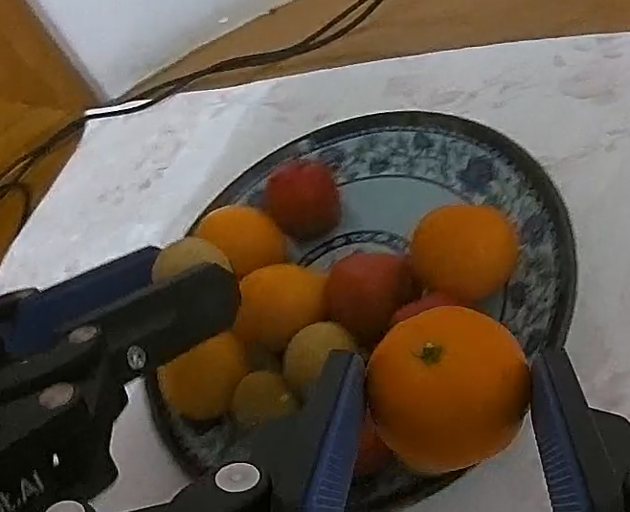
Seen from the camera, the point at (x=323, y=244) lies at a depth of 0.25 meters.
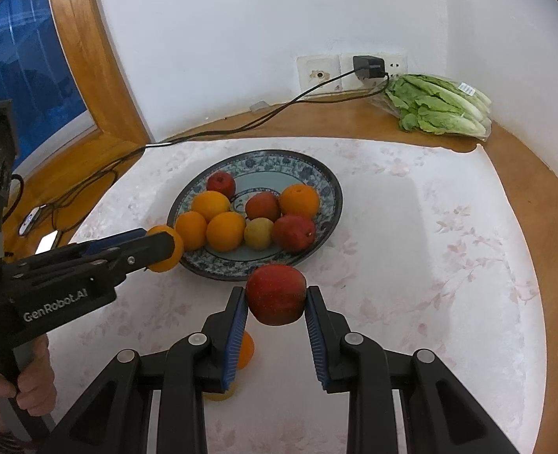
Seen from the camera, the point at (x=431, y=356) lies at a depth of 0.06 meters.
